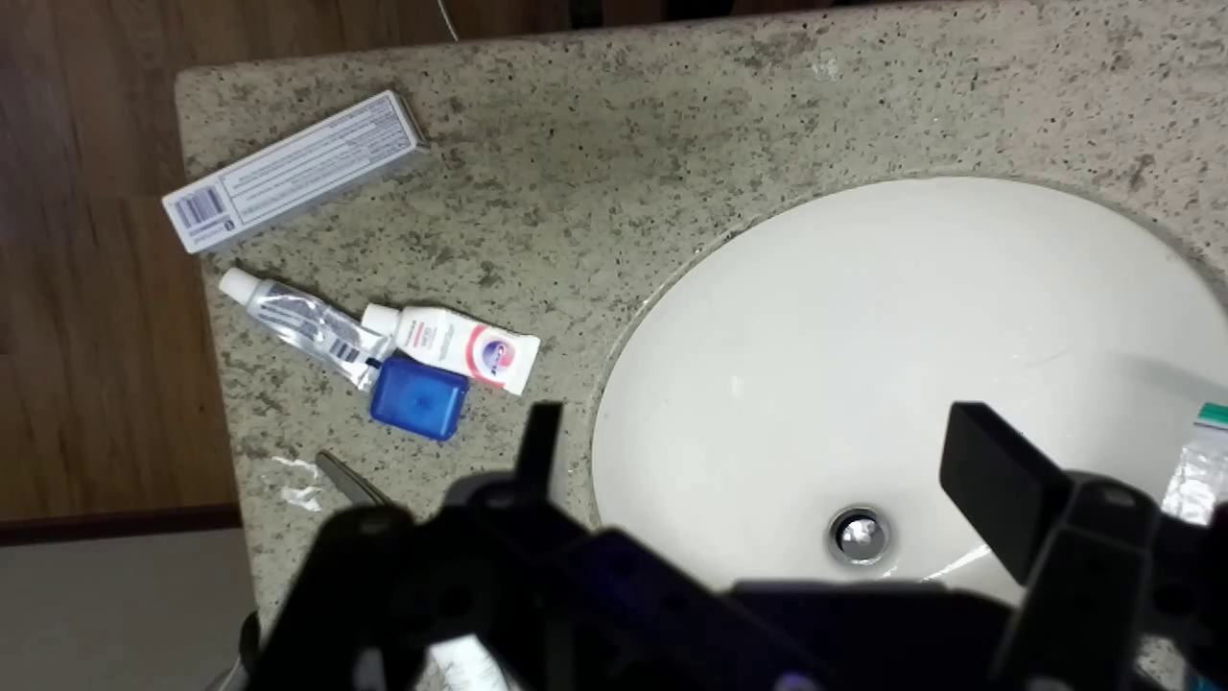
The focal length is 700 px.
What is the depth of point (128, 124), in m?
1.134
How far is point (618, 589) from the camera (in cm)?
8.7
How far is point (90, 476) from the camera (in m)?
1.242
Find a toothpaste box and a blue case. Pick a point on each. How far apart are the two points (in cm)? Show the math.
Toothpaste box: pixel (356, 145), depth ≈ 38.6 cm
Blue case: pixel (419, 392), depth ≈ 41.5 cm
Difference in the image plane ≈ 14.0 cm
Depth difference = 41.5 - 38.6 = 2.9 cm
Total distance = sqrt(difference in the image plane^2 + depth difference^2) = sqrt(14.0^2 + 2.9^2) = 14.3 cm
